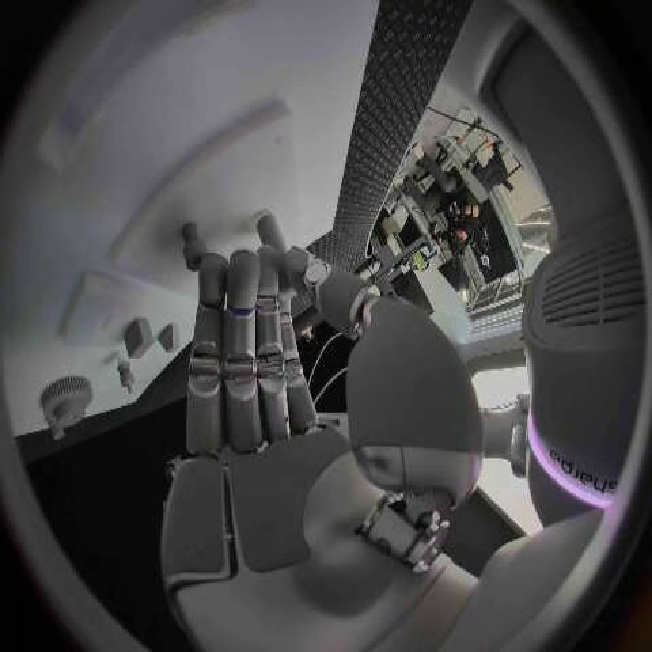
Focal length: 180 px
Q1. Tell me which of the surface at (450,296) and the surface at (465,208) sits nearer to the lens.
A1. the surface at (465,208)

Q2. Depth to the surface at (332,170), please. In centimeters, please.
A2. 12.5 centimeters

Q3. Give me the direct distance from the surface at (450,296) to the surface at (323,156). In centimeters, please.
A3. 335.6 centimeters

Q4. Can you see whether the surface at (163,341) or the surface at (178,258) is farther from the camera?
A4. the surface at (163,341)

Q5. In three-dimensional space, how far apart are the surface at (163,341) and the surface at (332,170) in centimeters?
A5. 18.7 centimeters

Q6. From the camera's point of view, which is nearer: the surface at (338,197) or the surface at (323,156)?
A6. the surface at (323,156)

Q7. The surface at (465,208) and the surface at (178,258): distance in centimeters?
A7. 283.5 centimeters

